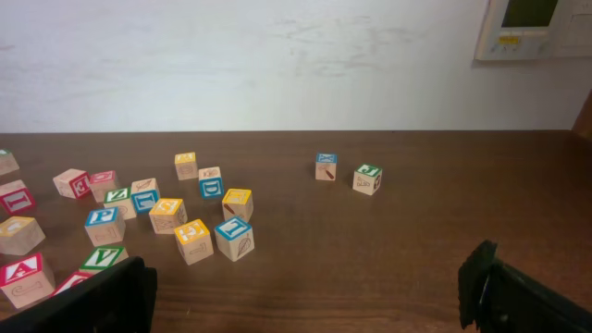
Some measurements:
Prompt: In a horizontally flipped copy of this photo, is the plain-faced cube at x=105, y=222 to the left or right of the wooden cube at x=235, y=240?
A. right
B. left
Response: A.

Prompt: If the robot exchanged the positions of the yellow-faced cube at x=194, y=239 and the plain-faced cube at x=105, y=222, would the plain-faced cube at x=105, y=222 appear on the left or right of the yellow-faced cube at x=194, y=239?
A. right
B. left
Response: A.

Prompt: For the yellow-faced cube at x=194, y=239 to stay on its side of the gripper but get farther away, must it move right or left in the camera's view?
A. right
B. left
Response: B.

